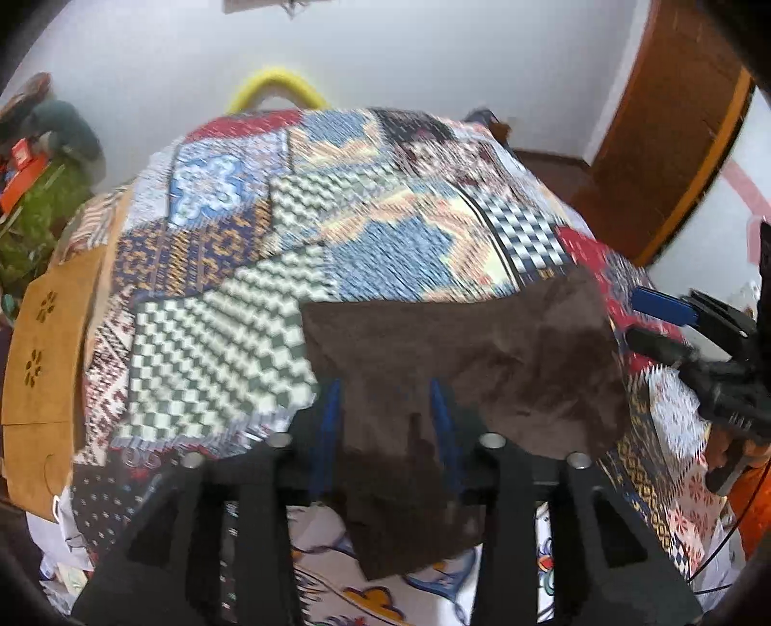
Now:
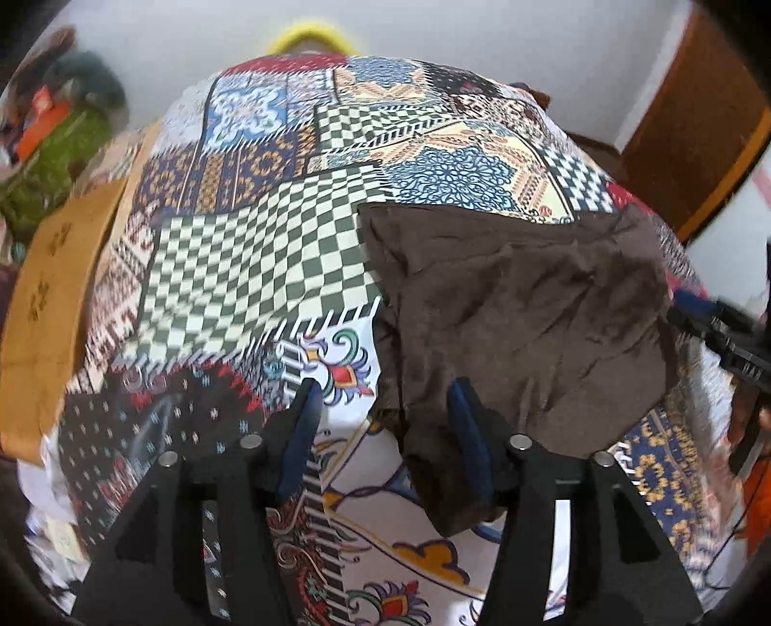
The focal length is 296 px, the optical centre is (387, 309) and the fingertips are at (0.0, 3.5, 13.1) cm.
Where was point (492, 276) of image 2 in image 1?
[414, 371]
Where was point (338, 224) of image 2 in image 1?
[286, 318]
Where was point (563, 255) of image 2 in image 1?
[483, 342]
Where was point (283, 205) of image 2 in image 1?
[242, 292]
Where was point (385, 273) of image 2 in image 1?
[320, 375]
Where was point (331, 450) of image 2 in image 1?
[293, 519]
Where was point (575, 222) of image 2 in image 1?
[516, 287]
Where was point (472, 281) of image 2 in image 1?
[397, 378]
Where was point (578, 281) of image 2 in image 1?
[501, 364]
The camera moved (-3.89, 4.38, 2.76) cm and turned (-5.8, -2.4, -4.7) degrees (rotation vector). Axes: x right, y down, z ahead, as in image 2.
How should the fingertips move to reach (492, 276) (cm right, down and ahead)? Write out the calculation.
Match in image 1: (414, 371)
Lens distortion: small
With the camera's turn undone = (414, 371) rotated by (5.8, 2.4, 4.7) degrees = (422, 343)
Disparity in x = 422 - 492 = -70 px
Pixels from centre = 422 - 387 = 35 px
Depth = (focal length × move right - pixels from centre × move ahead) / disparity = (296 × (-3.89) - 35 × 2.76) / (-70) = (-1151.44 - 96.6) / (-70) = -1248.04 / (-70) = 17.8 cm
Right of the camera ≈ 6.7 cm
Down from the camera ≈ -2.1 cm
From the fingertips = (right, down, depth) - fingertips = (6.7, -2.1, 17.8) - (0.0, 3.5, 13.1) = (6.7, -5.6, 4.7) cm
Would closing now pinch that exact spot? no
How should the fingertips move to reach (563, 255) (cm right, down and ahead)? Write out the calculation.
Match in image 1: (483, 342)
Lens distortion: too large to triangulate
Depth by eye ≈ 16.2 cm
Right of the camera ≈ 11.1 cm
Down from the camera ≈ -3.5 cm
From the fingertips = (right, down, depth) - fingertips = (11.1, -3.5, 16.2) - (0.0, 3.5, 13.1) = (11.1, -7.0, 3.1) cm
Would closing now pinch that exact spot? no
